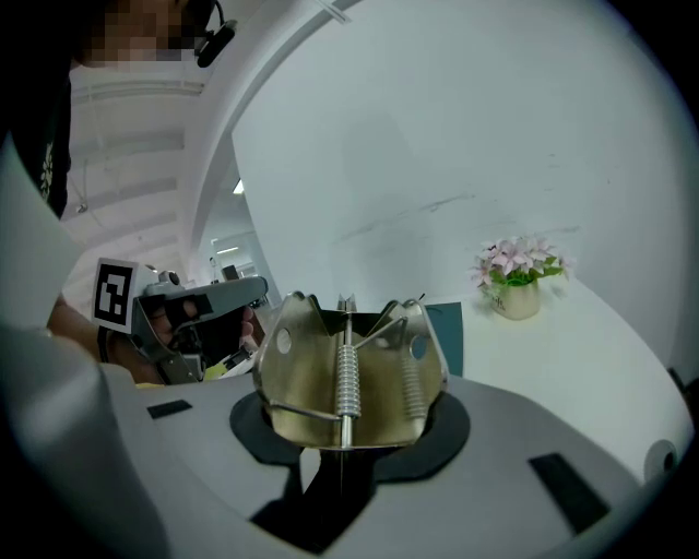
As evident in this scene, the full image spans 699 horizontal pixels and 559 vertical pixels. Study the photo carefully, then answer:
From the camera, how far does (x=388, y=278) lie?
600mm

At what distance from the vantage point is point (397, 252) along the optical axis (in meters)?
0.55

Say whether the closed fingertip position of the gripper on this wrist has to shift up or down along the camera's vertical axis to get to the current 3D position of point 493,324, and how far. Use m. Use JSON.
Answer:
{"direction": "down", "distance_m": 0.054}

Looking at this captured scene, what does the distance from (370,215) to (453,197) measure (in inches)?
10.67

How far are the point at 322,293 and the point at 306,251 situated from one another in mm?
223

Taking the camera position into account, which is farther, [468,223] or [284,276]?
[284,276]

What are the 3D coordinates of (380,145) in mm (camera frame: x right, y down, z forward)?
(91, -426, 445)

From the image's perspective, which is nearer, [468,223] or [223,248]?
[468,223]

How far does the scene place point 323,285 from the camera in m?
0.80

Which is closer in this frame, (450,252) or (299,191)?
(450,252)

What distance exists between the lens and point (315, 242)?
73.6cm

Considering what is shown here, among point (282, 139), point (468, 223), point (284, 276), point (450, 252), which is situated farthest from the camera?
point (284, 276)

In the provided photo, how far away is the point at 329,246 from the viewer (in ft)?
2.29

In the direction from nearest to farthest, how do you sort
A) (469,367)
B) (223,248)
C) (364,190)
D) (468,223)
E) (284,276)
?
1. (469,367)
2. (468,223)
3. (364,190)
4. (284,276)
5. (223,248)

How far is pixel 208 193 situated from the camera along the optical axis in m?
1.46

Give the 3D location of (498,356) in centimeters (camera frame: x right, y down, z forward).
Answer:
(26.7, 14.4, 22.6)

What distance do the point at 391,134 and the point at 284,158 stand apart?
53.2 centimetres

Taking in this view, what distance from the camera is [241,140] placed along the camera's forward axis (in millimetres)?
795

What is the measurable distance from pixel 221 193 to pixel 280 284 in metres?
3.51

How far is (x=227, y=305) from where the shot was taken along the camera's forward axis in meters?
0.14

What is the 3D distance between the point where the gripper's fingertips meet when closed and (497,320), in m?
0.40

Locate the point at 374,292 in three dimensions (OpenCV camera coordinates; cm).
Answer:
(8.7, 5.7, 65.3)

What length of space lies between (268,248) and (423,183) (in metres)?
0.93

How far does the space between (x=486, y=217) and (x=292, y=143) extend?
826 millimetres

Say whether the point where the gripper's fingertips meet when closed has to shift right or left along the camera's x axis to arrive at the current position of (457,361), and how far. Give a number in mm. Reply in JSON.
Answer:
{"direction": "right", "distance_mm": 151}

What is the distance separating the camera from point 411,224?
49.1cm

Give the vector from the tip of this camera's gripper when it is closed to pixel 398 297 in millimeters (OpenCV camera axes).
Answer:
(178, 21, 496)
